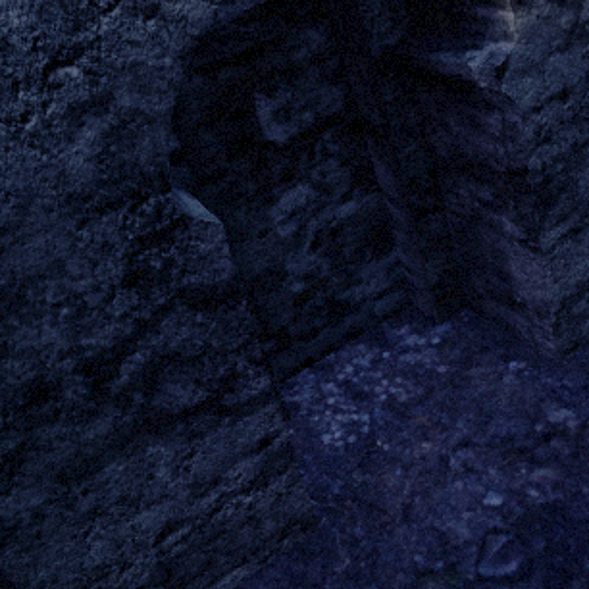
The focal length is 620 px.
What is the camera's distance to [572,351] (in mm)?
2772

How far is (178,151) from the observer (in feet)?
6.89

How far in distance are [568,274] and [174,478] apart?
169 cm

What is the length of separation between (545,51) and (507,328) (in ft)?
4.43

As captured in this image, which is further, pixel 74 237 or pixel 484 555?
pixel 484 555

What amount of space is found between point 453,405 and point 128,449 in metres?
1.44

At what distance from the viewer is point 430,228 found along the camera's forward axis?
9.28 feet

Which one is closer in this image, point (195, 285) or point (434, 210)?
point (195, 285)

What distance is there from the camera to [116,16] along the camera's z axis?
4.36 feet

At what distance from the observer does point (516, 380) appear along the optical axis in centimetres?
276

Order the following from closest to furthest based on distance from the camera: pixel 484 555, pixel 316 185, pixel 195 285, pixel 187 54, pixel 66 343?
pixel 187 54
pixel 66 343
pixel 195 285
pixel 484 555
pixel 316 185

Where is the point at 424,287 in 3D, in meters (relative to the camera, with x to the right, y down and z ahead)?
(0.61, -0.06, 3.06)

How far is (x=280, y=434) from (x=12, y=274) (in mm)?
1062

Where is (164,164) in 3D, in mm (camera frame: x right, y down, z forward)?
(-342, -345, 1548)

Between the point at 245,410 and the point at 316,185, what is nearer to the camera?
the point at 245,410

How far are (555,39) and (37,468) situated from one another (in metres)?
2.07

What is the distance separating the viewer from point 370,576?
7.52 feet

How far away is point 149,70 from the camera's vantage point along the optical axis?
1421 mm

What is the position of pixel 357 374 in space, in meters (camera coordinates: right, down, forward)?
(0.28, 0.35, 3.03)

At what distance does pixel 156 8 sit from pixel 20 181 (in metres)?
0.53

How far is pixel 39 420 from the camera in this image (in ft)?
5.60

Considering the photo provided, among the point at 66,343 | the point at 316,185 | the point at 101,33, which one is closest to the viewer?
the point at 101,33

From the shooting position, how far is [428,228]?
282cm
